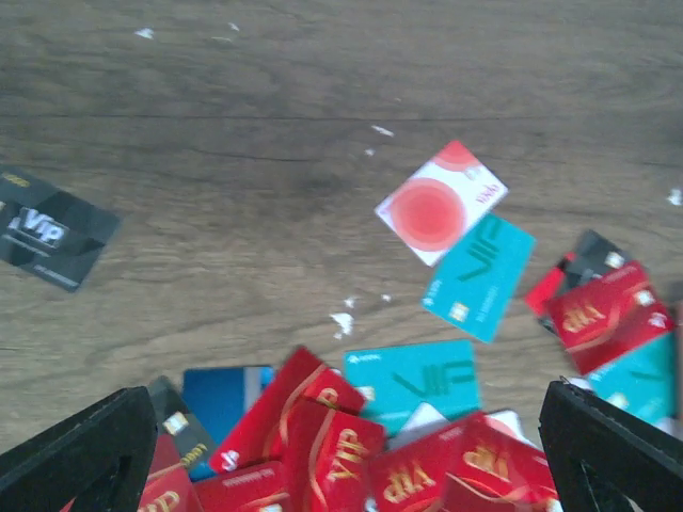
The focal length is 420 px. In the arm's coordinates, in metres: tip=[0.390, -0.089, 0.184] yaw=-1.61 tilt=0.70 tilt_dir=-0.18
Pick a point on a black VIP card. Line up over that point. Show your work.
Black VIP card: at (56, 235)
Where the gripper would land: (315, 386)
Error right in the image ≈ -0.165 m
Error up in the image ≈ 0.092 m
Image right, in the arm's axes = (cos(yaw), sin(yaw)) = (cos(-1.61), sin(-1.61)) = (-0.039, -0.999)
Image up, in the arm's axes = (-sin(yaw), cos(yaw)) = (0.999, -0.039)
Move = error right × image right + error up × image up = -0.165 × (-0.039, -0.999) + 0.092 × (0.999, -0.039) = (0.098, 0.161) m
Target = tip + move = (0.390, -0.089) + (0.098, 0.161) = (0.488, 0.072) m
Distance to move = √(0.098² + 0.161²) = 0.188 m
Lined up to begin with (within 0.02 m)? 0.188 ≥ 0.02, so no
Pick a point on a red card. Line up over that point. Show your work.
Red card: at (257, 488)
Where the gripper would land: (315, 386)
Error right in the image ≈ -0.032 m
Error up in the image ≈ -0.055 m
Image right, in the arm's axes = (cos(yaw), sin(yaw)) = (cos(-1.61), sin(-1.61)) = (-0.039, -0.999)
Image up, in the arm's axes = (-sin(yaw), cos(yaw)) = (0.999, -0.039)
Move = error right × image right + error up × image up = -0.032 × (-0.039, -0.999) + (-0.055) × (0.999, -0.039) = (-0.054, 0.034) m
Target = tip + move = (0.390, -0.089) + (-0.054, 0.034) = (0.336, -0.055) m
Distance to move = √((-0.054)² + 0.034²) = 0.064 m
Lined up to begin with (within 0.02 m)? 0.064 ≥ 0.02, so no
